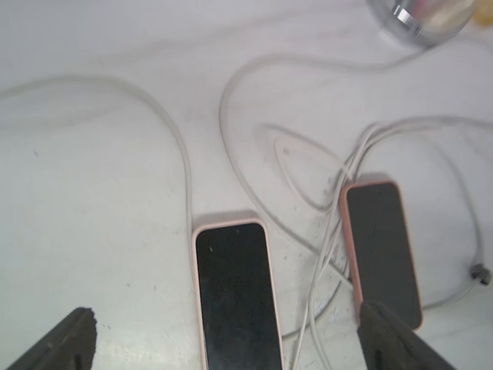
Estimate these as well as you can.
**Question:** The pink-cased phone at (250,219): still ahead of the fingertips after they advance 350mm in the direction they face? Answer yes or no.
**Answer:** No.

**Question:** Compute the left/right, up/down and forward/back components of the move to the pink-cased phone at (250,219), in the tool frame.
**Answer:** 36mm to the right, 78mm down, 150mm forward.

